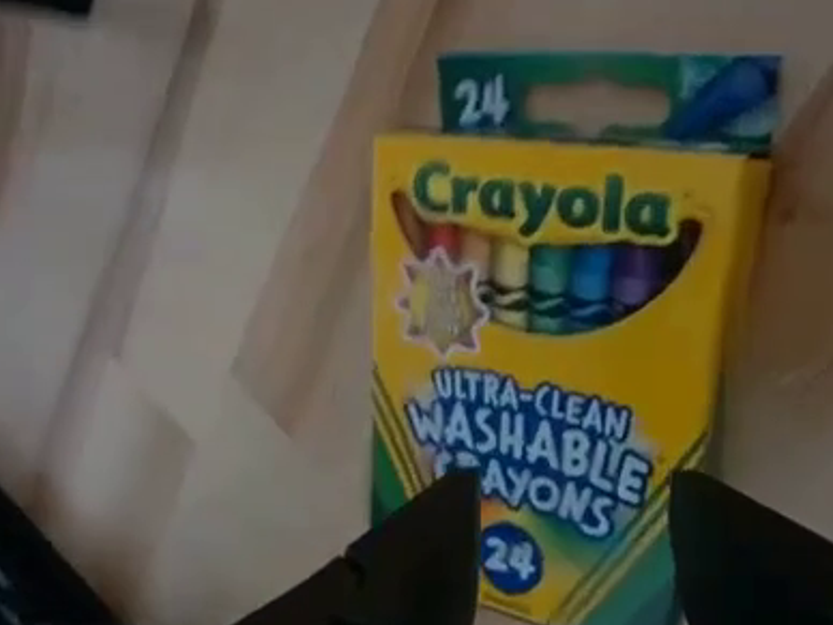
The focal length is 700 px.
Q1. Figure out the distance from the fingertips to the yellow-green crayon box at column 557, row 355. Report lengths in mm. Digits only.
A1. 32

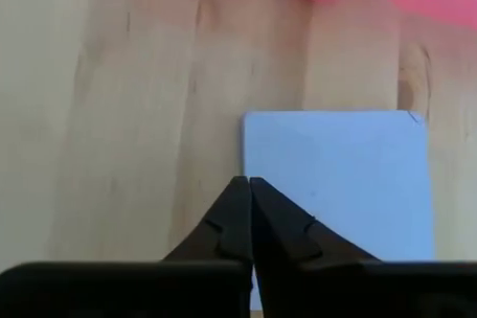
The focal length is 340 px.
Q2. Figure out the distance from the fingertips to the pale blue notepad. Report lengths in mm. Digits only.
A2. 47

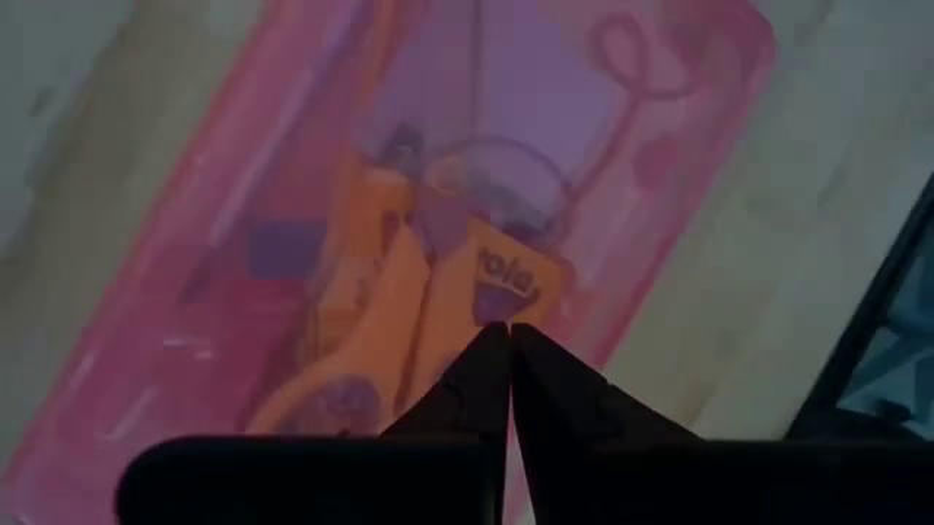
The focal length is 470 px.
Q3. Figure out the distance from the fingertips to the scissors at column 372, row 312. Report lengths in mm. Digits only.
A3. 85

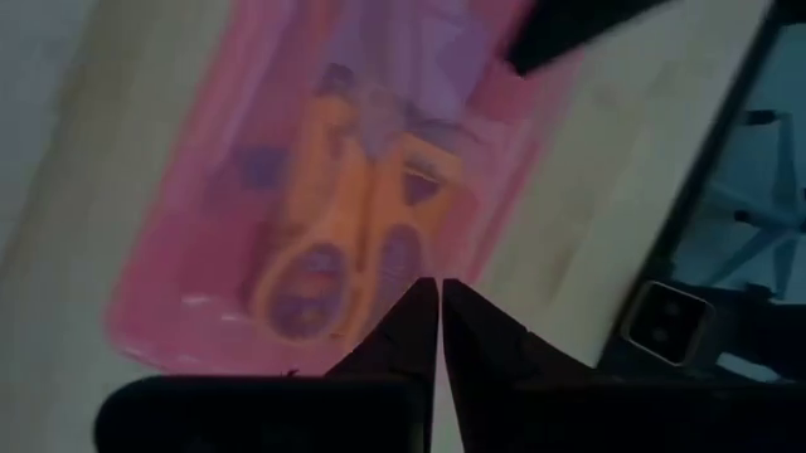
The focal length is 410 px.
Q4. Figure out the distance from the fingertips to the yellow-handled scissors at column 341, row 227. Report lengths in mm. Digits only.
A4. 114

